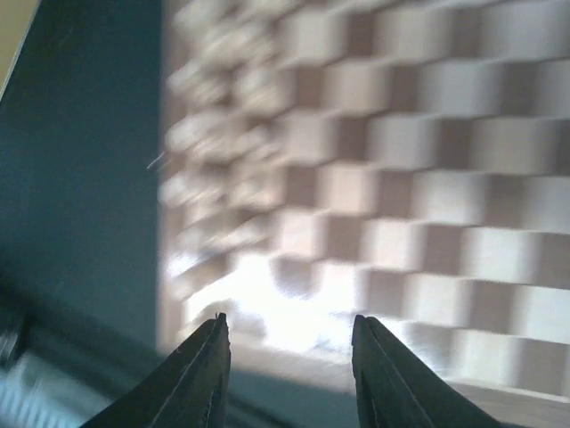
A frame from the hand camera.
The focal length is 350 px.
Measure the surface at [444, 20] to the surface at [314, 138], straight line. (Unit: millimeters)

96

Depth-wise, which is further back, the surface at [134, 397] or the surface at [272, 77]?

surface at [272, 77]

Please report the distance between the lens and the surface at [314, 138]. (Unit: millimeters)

216

